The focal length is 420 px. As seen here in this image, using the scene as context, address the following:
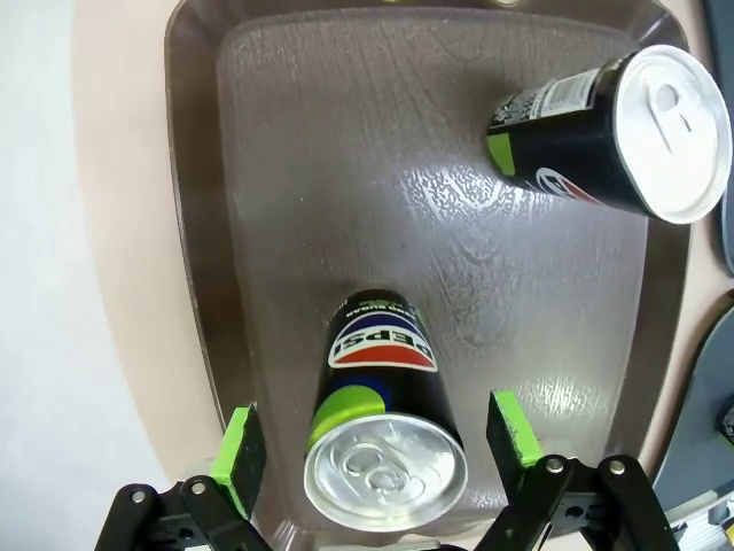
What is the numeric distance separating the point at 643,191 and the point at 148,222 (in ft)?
0.767

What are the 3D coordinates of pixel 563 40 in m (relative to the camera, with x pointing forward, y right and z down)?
(0.184, 0.109, -0.132)

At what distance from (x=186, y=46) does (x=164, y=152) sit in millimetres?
60

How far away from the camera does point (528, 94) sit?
0.158 m

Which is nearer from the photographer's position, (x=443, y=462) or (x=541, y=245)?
(x=443, y=462)

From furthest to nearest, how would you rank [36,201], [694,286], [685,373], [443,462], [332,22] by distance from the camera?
1. [685,373]
2. [694,286]
3. [36,201]
4. [332,22]
5. [443,462]

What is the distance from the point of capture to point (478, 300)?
0.750ft

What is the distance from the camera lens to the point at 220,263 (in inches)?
8.42

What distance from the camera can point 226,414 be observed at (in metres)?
0.224

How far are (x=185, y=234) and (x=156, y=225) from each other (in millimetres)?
38

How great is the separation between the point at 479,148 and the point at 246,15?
141mm

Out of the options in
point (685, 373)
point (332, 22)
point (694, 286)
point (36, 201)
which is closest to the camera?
point (332, 22)

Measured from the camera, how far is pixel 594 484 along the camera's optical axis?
0.087 meters

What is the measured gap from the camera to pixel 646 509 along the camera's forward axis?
2.77 inches

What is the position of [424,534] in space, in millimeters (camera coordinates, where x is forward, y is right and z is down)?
(289, 47, 203)

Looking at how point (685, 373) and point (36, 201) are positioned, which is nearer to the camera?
point (36, 201)

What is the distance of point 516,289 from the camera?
22.7 centimetres

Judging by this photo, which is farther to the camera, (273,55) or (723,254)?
(723,254)

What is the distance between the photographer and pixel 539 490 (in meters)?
0.087

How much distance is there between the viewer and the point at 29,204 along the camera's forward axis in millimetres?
210

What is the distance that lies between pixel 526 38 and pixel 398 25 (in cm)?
7.0

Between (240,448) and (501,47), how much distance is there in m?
0.216

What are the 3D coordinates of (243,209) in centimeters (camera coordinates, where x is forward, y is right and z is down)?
(21.2, -6.5, -3.8)
